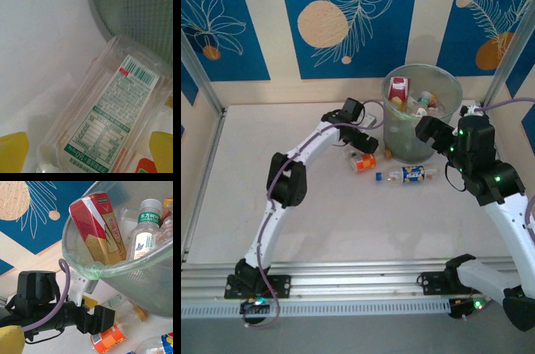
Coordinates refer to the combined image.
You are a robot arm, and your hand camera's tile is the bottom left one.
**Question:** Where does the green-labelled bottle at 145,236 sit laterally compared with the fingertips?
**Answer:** Maybe 5.7 cm right.

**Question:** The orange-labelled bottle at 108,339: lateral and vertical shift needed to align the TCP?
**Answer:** Move 0.3 cm left and 26.3 cm down.

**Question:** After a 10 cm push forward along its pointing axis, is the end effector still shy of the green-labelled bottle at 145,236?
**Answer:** yes

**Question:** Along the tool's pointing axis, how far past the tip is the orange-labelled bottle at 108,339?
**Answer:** 23.9 cm ahead.

